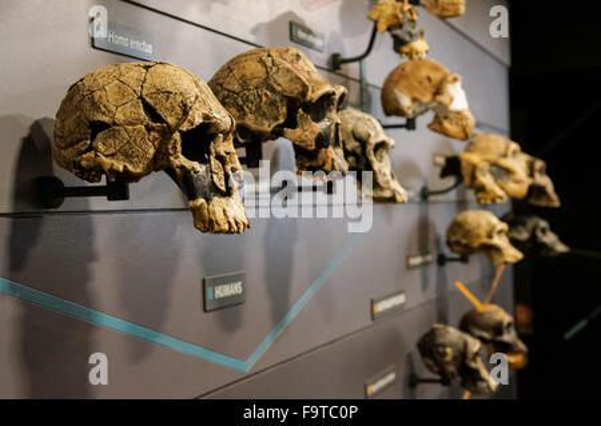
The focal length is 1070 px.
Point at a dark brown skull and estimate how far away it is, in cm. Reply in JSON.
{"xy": [456, 358], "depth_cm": 195.1}
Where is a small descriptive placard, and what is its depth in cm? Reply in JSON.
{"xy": [126, 42], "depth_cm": 131.2}
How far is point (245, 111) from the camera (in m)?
1.30
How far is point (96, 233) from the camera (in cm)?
128.3
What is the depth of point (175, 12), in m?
1.39
